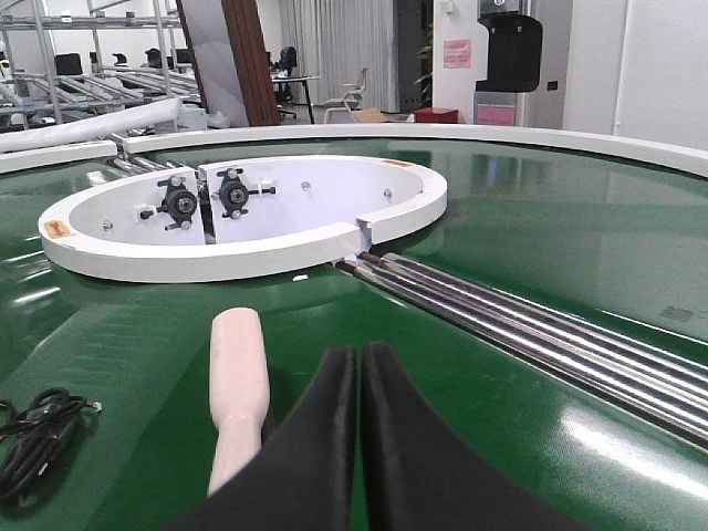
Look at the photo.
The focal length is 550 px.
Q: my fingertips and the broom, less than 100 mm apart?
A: No
